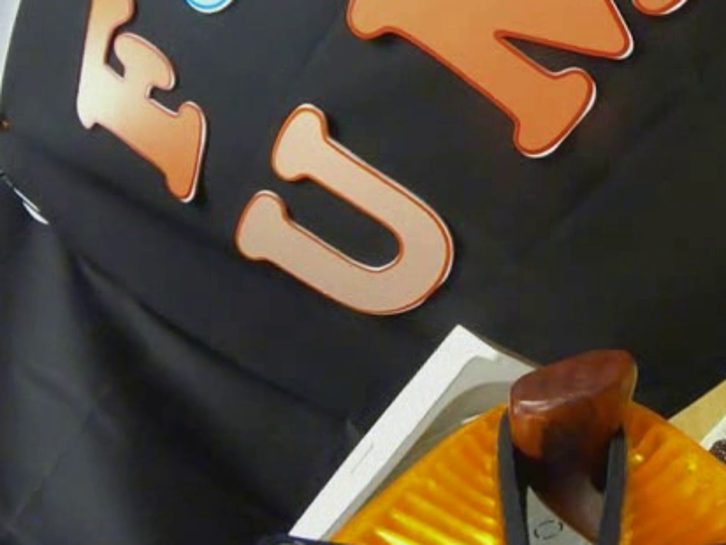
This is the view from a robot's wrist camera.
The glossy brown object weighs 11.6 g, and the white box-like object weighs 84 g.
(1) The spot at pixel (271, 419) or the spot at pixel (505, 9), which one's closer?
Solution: spot at pixel (505, 9)
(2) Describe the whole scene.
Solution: Orange letter cutouts, including an F and a U, are spread across a black backdrop, with part of a blue shape at the top edge. At the bottom, a glossy brown object sits between dark gripper fingers, in front of a shiny amber ridged surface and a white box-like object.
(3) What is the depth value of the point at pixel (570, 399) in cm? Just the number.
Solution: 10.9
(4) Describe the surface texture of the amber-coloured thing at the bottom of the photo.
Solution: It is shiny and ridged, with raised ribs running across it.
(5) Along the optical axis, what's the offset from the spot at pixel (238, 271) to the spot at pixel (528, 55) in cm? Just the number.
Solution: -43.2
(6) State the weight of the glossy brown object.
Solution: 11.6 g
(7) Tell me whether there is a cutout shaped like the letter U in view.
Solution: Yes, there is a U-shaped cutout on the black backdrop.
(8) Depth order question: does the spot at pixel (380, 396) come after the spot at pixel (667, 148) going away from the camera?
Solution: yes
